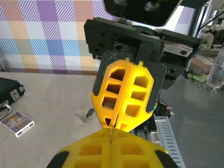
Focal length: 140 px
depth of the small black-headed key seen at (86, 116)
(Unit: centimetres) Around 48 centimetres.
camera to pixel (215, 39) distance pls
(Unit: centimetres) Somewhere near 106 centimetres.
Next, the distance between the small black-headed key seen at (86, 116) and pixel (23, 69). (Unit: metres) I get 0.61 metres.
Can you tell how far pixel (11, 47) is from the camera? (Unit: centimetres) Looks like 76 centimetres.
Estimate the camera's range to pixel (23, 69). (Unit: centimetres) The depth is 84 centimetres.
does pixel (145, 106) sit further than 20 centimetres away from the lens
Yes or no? no
